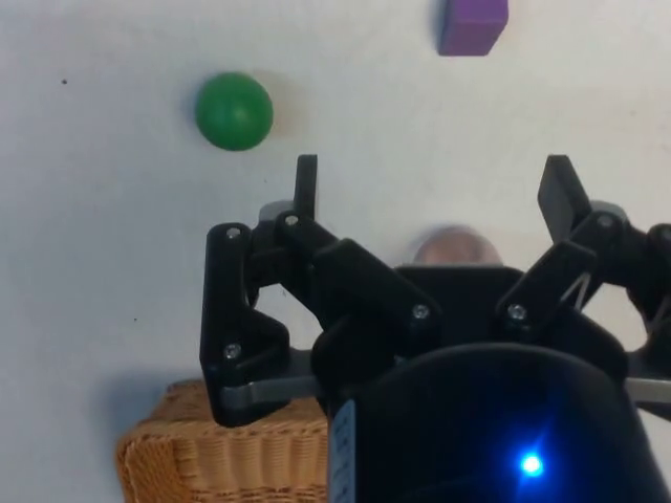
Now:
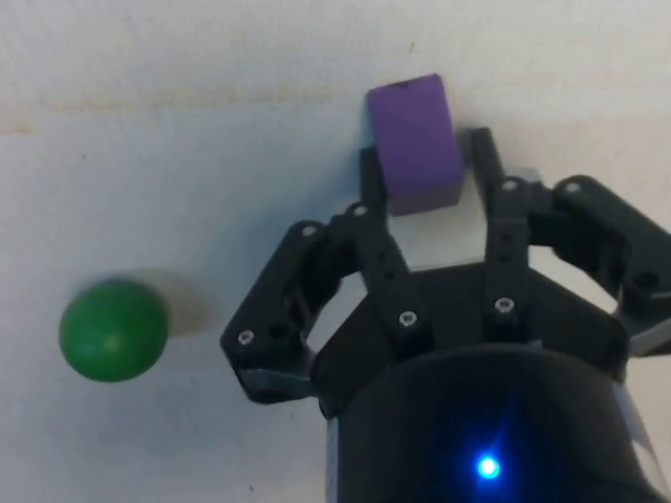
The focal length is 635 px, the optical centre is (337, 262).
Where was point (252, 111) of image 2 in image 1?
out of view
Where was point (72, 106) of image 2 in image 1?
out of view
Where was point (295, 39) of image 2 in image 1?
out of view
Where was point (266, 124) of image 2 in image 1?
out of view
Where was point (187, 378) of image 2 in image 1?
[263, 179]
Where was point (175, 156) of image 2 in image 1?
out of view
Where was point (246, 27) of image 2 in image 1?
out of view
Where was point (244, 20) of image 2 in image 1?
out of view
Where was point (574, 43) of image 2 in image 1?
out of view
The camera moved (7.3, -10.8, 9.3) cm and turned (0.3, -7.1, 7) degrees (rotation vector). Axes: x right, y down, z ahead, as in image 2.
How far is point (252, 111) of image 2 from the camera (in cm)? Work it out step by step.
Same point in image 1: out of view, so can't triangulate
Depth ≈ 24.1 cm
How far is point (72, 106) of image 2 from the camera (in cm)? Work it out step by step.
Same point in image 1: out of view, so can't triangulate
Depth ≈ 23.7 cm
